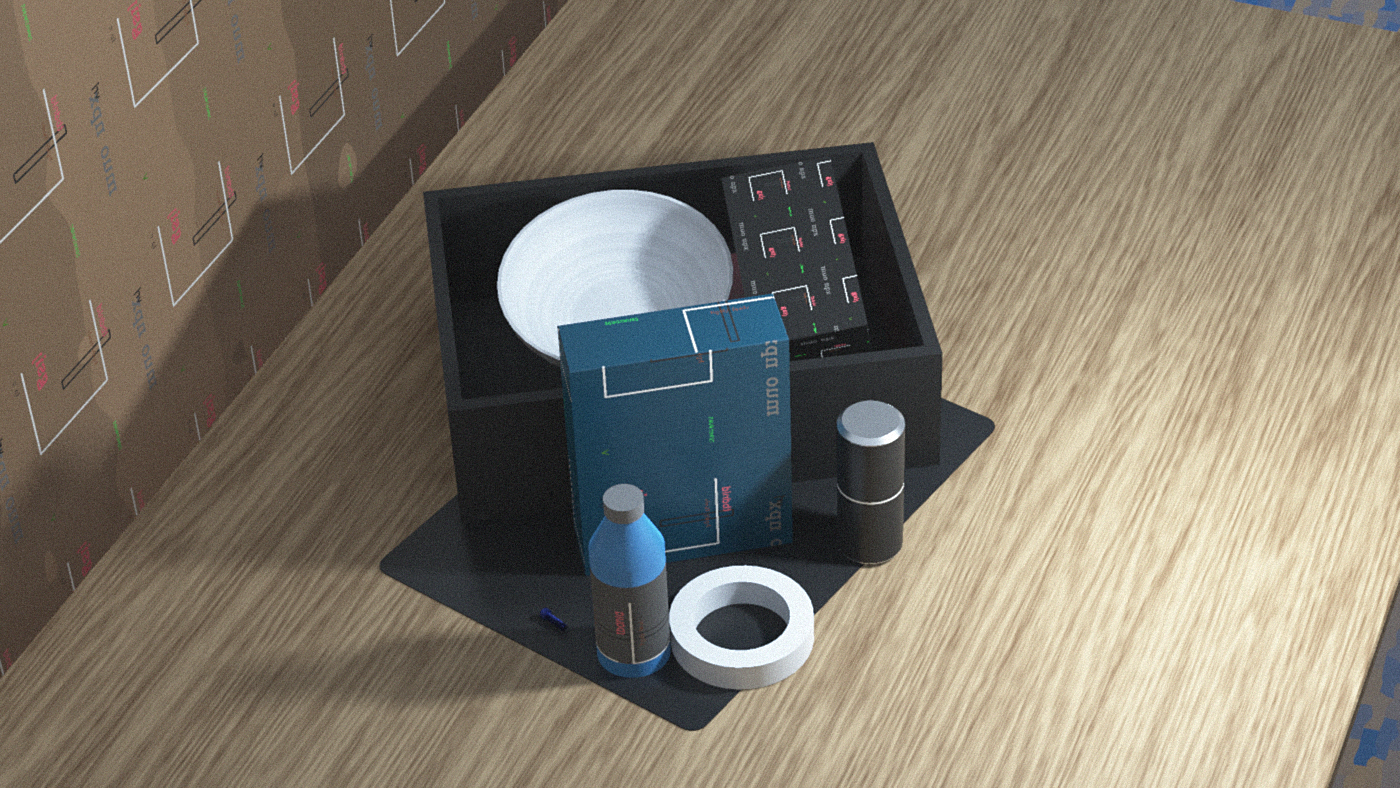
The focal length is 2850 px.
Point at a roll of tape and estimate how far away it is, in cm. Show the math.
Pixel: (741, 662)
Opposite edges: (670, 627), (813, 627)
Size in pixels = 813 - 670 = 143 px
Actual size ≈ 11.0 cm
Distance = focal length * actual size / size in pixels = 2850 * 11.0 / 143 = 219.2 cm
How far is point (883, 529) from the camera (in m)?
2.26
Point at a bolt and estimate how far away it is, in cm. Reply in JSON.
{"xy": [552, 619], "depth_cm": 224.1}
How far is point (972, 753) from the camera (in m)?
2.13
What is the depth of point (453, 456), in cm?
229.5
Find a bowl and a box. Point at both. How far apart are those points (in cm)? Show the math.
Bowl: at (609, 264), depth ≈ 244.0 cm
Box: at (683, 423), depth ≈ 220.4 cm
Gap in the image plane ≈ 14.8 cm
Depth gap = 244.0 - 220.4 = 23.6 cm
Total distance = sqrt(gap in the image plane^2 + depth gap^2) = sqrt(14.8^2 + 23.6^2) = 27.9 cm
